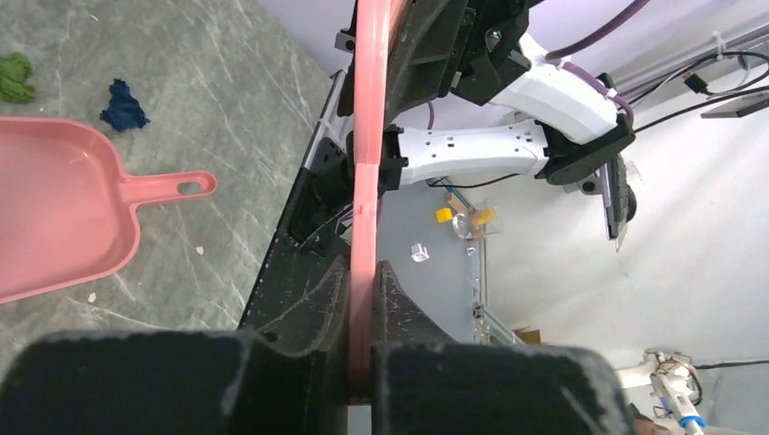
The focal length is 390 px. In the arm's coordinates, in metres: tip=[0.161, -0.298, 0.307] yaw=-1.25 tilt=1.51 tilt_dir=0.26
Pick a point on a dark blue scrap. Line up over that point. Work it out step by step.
Dark blue scrap: at (123, 117)
Going straight down, the gripper lands at: (96, 374)
Offset right in the image ≈ -0.070 m, ignoring height (the point only appears right of the landing spot because of the viewpoint)
Offset up in the image ≈ 0.217 m
Image right, in the arm's axes = (cos(yaw), sin(yaw)) = (cos(-1.25), sin(-1.25)) = (0.315, -0.949)
Image up, in the arm's axes = (-sin(yaw), cos(yaw)) = (0.949, 0.315)
Move = offset right × image right + offset up × image up = -0.070 × (0.315, -0.949) + 0.217 × (0.949, 0.315) = (0.184, 0.135) m
Target = tip + move = (0.161, -0.298) + (0.184, 0.135) = (0.345, -0.163) m
Distance to move = √(0.184² + 0.135²) = 0.228 m
Lined up to begin with (within 0.02 m)? 0.228 ≥ 0.02, so no
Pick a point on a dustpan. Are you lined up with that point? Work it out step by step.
Dustpan: at (71, 194)
Going straight down, the gripper lands at: (96, 374)
Offset right in the image ≈ -0.073 m
Offset up in the image ≈ 0.134 m
Image right, in the arm's axes = (cos(yaw), sin(yaw)) = (cos(-1.25), sin(-1.25)) = (0.315, -0.949)
Image up, in the arm's axes = (-sin(yaw), cos(yaw)) = (0.949, 0.315)
Move = offset right × image right + offset up × image up = -0.073 × (0.315, -0.949) + 0.134 × (0.949, 0.315) = (0.104, 0.111) m
Target = tip + move = (0.161, -0.298) + (0.104, 0.111) = (0.265, -0.187) m
Distance to move = √(0.104² + 0.111²) = 0.152 m
Lined up (within 0.02 m)? 0.152 ≥ 0.02, so no
